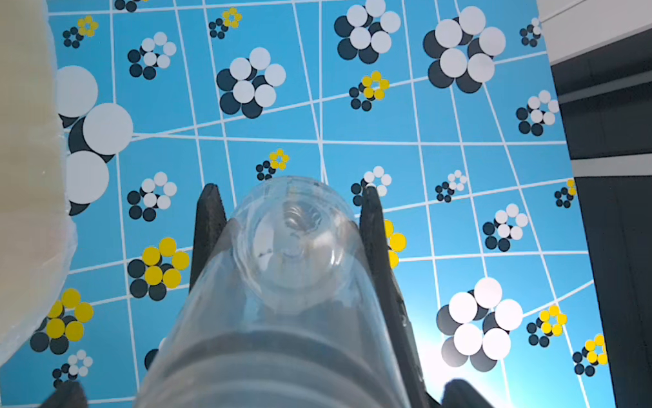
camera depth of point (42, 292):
18.8 cm
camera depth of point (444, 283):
74.3 cm
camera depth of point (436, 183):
74.0 cm
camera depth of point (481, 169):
75.0 cm
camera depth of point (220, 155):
68.6 cm
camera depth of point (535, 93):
76.7 cm
